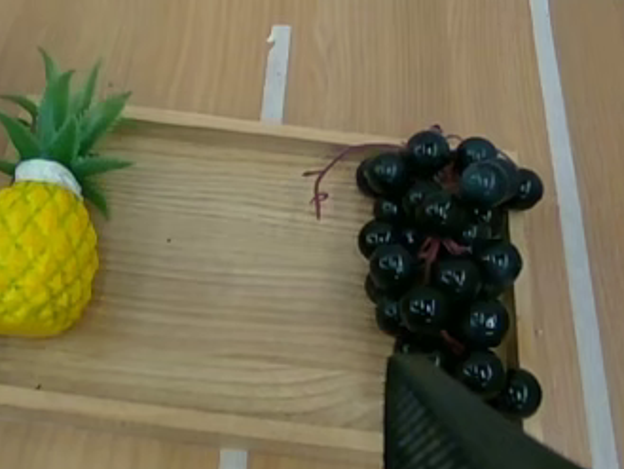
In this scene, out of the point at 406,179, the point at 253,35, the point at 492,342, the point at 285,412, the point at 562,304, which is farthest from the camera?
the point at 253,35

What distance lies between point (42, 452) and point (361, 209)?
0.619 feet

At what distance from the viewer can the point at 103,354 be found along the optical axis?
1.084 ft

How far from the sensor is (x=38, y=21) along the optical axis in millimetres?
427

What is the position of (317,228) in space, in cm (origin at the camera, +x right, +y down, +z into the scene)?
(0.2, -0.3, 37.2)

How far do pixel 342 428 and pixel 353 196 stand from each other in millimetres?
118

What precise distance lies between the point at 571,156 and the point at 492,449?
0.364 meters

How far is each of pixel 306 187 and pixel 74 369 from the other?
14.5 centimetres

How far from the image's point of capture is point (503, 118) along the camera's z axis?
42.7 centimetres

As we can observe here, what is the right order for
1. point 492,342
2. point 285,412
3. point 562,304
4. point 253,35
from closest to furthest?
point 492,342 < point 285,412 < point 562,304 < point 253,35

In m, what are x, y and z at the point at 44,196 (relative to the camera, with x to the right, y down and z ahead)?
(-0.113, -0.016, 0.303)

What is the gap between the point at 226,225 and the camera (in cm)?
36.7

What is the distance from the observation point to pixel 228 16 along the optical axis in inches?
17.44

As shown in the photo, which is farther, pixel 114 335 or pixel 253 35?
pixel 253 35

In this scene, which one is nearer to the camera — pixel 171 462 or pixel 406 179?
pixel 171 462

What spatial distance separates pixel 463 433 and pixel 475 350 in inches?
8.77

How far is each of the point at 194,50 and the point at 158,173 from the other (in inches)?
3.71

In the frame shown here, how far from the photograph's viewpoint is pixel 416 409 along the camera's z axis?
10.5cm

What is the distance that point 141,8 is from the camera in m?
0.440

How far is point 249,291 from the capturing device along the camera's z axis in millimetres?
353

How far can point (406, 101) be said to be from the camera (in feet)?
1.399

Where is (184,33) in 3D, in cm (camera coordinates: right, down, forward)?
(-7.7, -12.2, 43.4)

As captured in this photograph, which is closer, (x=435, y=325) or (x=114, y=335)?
(x=435, y=325)
